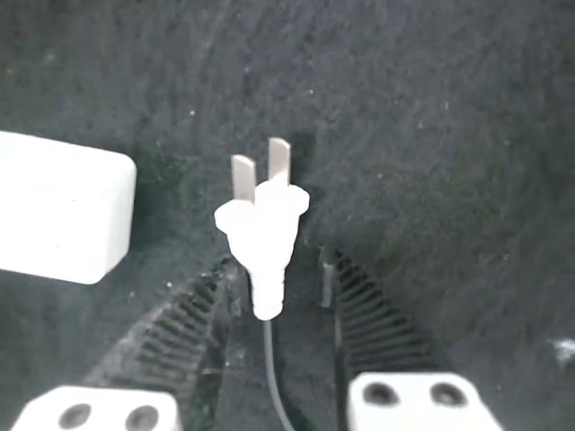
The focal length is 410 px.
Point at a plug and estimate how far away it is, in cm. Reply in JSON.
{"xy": [261, 224], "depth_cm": 10.6}
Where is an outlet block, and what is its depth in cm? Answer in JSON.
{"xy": [62, 221], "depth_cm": 9.3}
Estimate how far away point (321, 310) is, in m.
0.126
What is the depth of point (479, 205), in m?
0.114
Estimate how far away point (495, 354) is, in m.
0.131
